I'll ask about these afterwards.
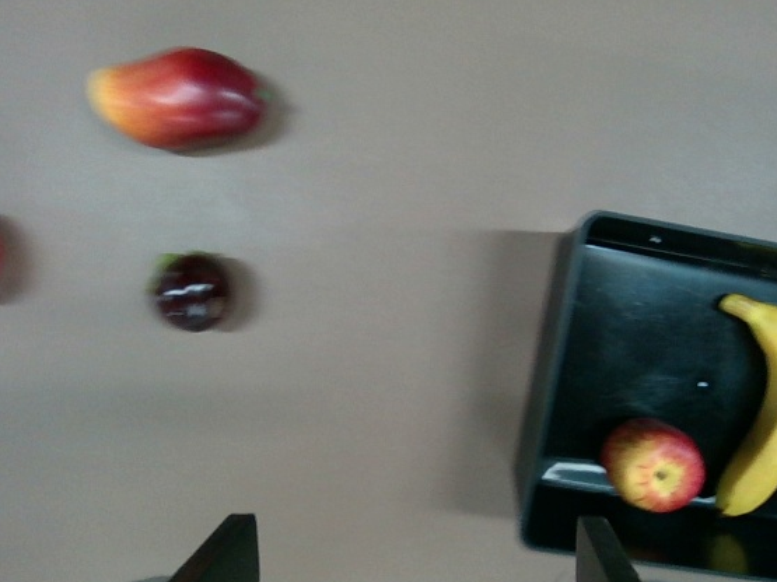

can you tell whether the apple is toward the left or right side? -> right
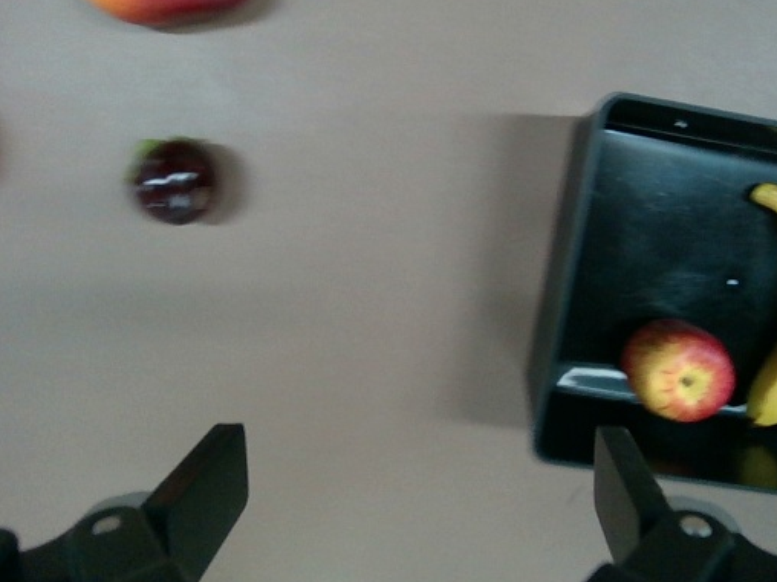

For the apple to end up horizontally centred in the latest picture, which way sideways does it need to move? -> left
